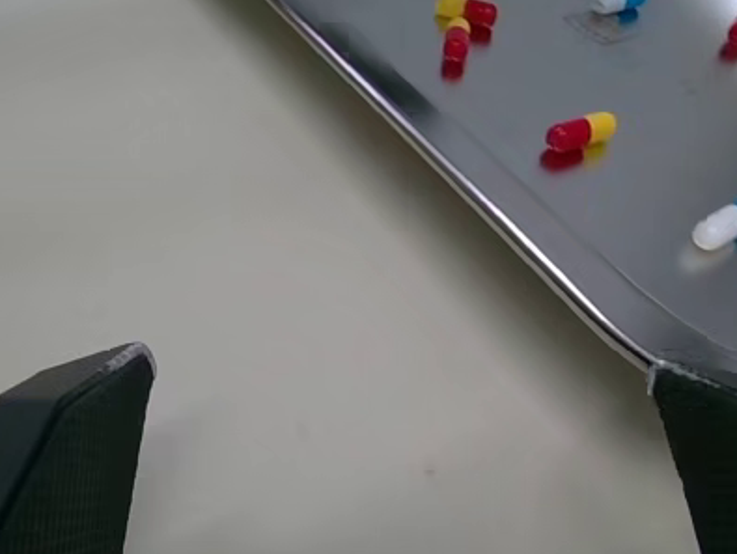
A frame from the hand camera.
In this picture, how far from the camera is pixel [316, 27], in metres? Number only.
0.181
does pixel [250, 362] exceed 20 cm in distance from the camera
No.
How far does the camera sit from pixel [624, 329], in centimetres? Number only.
11.8
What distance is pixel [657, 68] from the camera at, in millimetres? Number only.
230
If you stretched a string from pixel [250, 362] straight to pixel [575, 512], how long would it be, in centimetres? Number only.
6.5
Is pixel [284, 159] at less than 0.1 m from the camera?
No.
